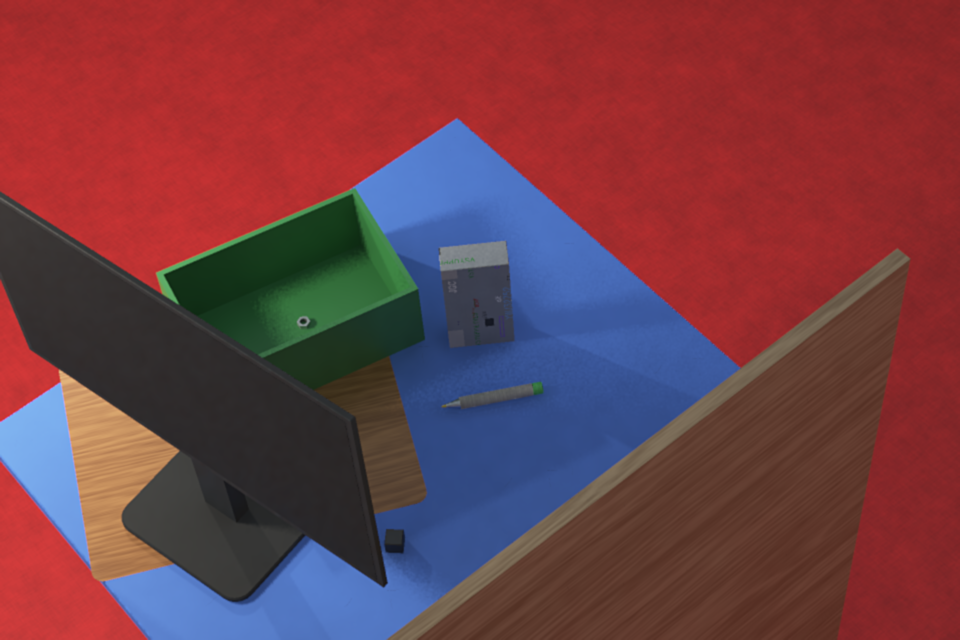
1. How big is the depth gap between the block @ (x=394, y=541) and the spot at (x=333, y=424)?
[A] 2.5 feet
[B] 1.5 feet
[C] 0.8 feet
B
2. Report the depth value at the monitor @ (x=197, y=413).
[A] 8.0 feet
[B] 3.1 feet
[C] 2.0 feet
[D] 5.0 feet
A
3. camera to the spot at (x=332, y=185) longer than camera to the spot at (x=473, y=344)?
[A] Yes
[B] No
A
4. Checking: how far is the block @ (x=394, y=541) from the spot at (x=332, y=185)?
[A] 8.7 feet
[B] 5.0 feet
B
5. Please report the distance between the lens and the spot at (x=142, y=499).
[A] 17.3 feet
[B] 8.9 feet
B
